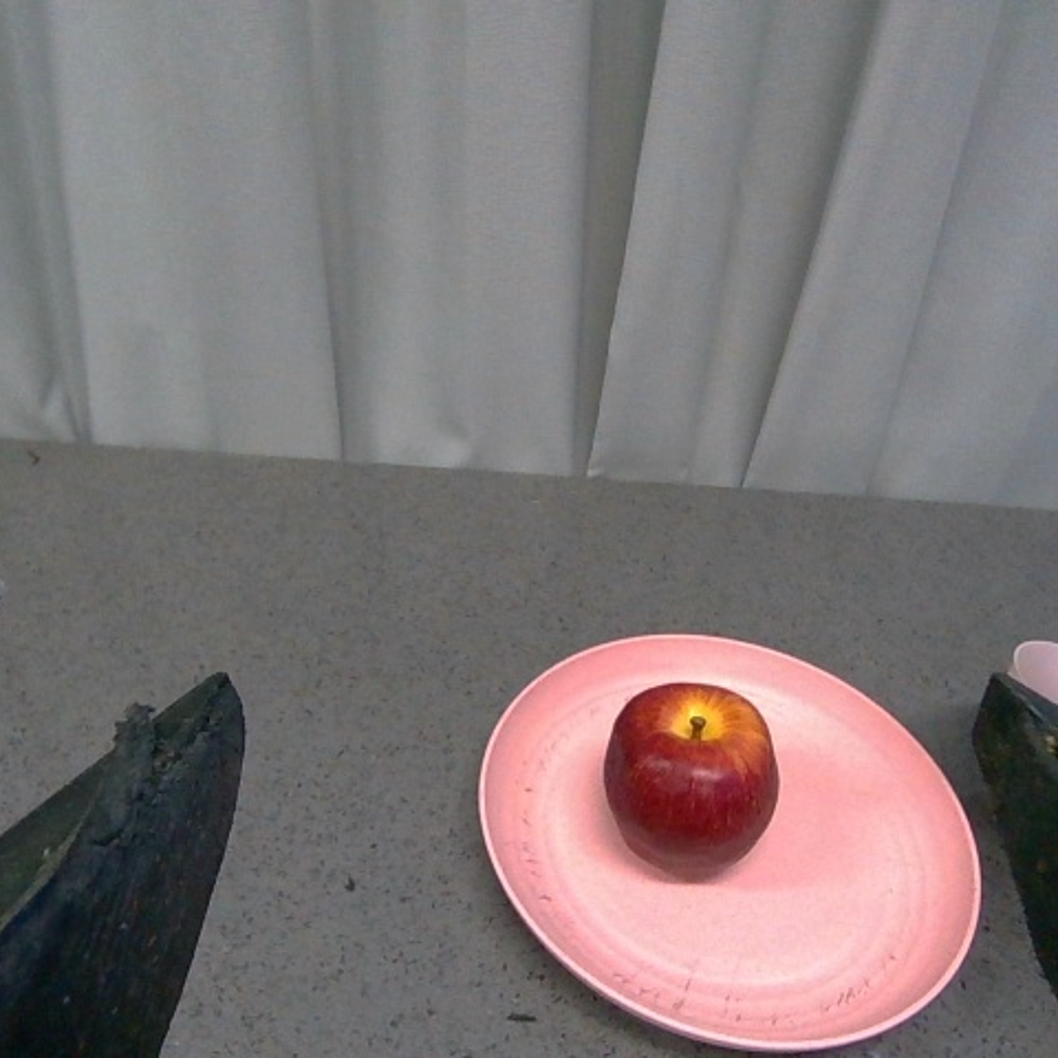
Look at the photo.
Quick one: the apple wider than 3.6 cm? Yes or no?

yes

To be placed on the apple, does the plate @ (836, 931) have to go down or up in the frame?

up

